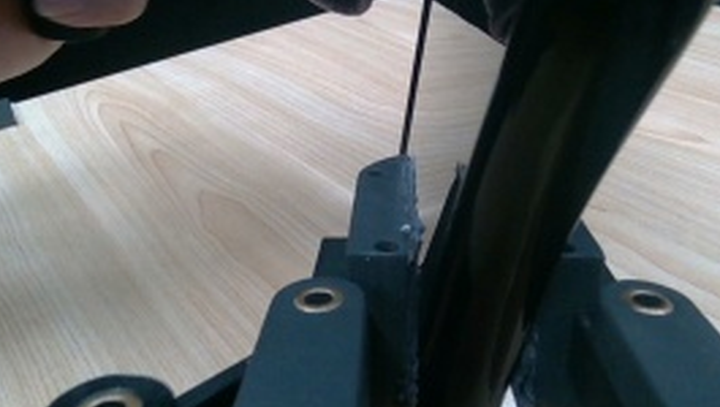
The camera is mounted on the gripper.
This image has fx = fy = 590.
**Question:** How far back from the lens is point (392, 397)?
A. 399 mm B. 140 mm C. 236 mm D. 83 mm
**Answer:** D

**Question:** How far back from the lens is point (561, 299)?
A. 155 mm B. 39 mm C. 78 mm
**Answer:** C

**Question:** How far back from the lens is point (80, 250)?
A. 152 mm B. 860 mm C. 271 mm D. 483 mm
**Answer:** C

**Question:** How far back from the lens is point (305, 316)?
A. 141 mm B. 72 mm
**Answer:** B

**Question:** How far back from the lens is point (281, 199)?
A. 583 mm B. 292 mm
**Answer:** B

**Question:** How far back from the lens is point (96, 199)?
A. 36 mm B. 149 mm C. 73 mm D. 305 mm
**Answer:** D

